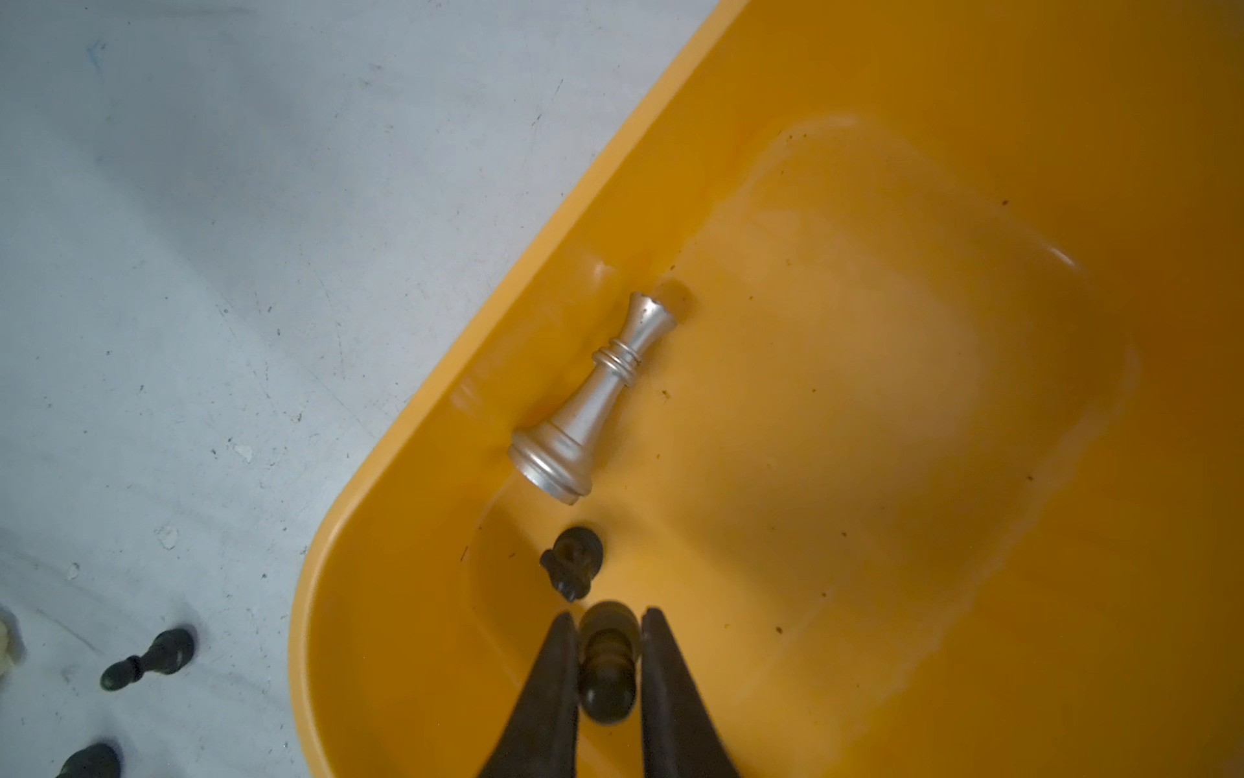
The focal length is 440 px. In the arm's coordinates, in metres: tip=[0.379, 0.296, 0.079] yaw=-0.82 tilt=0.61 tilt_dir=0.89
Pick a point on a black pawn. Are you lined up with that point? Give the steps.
Black pawn: at (606, 673)
Going straight down, the gripper lands at: (607, 637)
Gap right in the picture ≈ 0.001 m
Gap up in the picture ≈ -0.002 m
Picture right, in the arm's axes = (cos(yaw), sin(yaw)) = (cos(-0.82), sin(-0.82)) = (0.682, -0.731)
Picture up, in the arm's axes = (-sin(yaw), cos(yaw)) = (0.731, 0.682)
Move = gap right × picture right + gap up × picture up = 0.001 × (0.682, -0.731) + (-0.002) × (0.731, 0.682) = (-0.001, -0.002) m
New position = tip + move = (0.379, 0.296) + (-0.001, -0.002) = (0.378, 0.294) m
Distance to move = √((-0.001)² + (-0.002)²) = 0.002 m
Lined up (within 0.02 m)? 0.002 < 0.02, so yes
